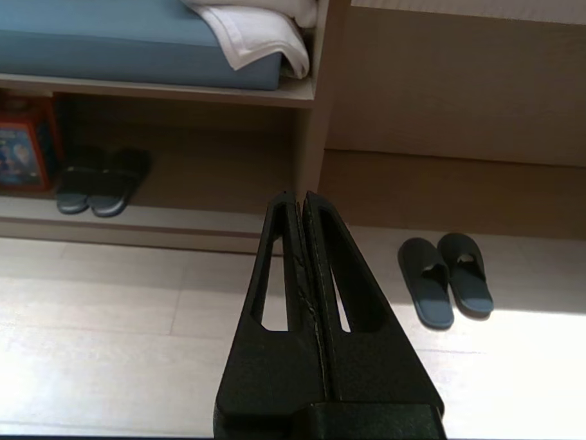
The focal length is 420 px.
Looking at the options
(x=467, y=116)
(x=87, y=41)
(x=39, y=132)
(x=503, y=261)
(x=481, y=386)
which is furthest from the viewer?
(x=467, y=116)

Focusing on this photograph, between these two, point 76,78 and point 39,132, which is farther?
point 39,132

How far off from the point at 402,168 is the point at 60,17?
1055 millimetres

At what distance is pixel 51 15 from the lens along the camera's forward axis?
2.487ft

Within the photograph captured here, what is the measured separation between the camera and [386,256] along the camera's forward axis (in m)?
1.100

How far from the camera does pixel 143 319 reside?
0.880 metres

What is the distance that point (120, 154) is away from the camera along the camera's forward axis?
1.144m

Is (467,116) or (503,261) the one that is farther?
(467,116)

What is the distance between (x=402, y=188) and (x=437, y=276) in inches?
14.67

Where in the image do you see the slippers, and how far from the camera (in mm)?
(442, 278), 1034 mm

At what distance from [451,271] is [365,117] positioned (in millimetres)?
584

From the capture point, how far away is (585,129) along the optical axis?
1416 millimetres

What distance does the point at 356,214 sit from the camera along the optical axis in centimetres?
121.0

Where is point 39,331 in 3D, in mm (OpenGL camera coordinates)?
(-525, -231, -826)

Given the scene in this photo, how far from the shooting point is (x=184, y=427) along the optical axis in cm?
72.1

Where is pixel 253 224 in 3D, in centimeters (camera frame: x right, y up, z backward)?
(-10.0, -1.0, -103.2)

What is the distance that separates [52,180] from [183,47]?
22.15 inches

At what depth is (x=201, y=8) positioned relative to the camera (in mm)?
797
